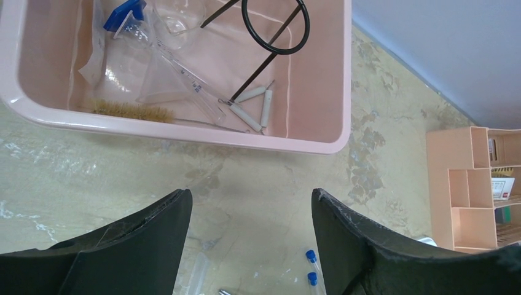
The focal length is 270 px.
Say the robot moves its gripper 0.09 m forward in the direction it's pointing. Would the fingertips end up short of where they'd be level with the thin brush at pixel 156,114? Yes.
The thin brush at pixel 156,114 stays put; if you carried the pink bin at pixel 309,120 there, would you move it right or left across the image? Left.
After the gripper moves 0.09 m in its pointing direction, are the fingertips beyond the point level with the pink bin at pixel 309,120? No.
